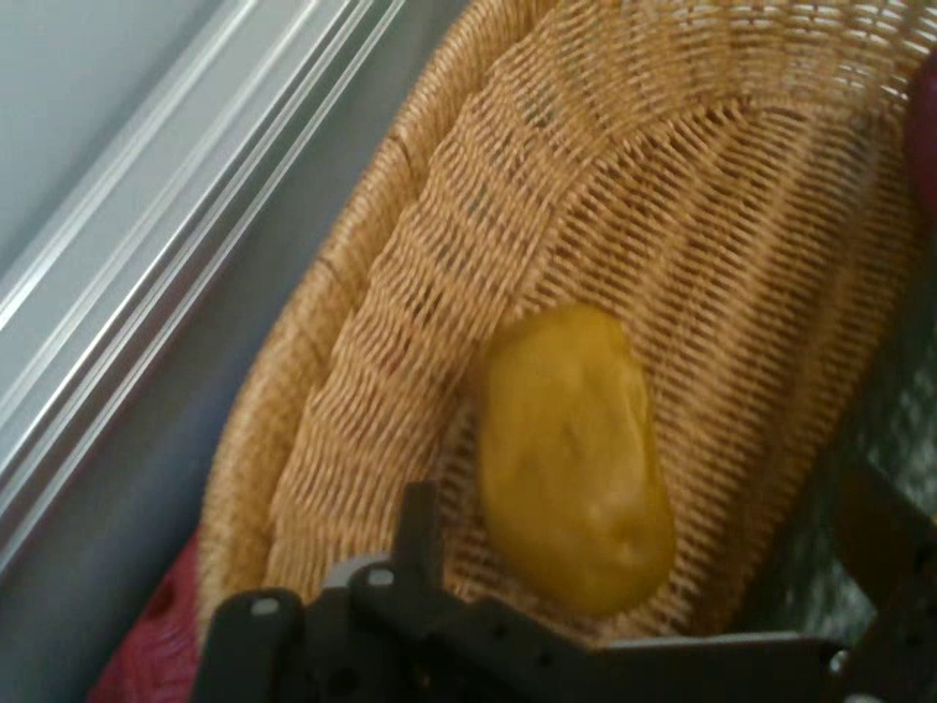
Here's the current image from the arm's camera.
In the real world, how long is the potato at pixel (577, 453)?
(A) 5 cm (B) 9 cm
B
teleop here, will the potato at pixel (577, 453) fit between the pads at 2 cm open?
(A) No (B) Yes
A
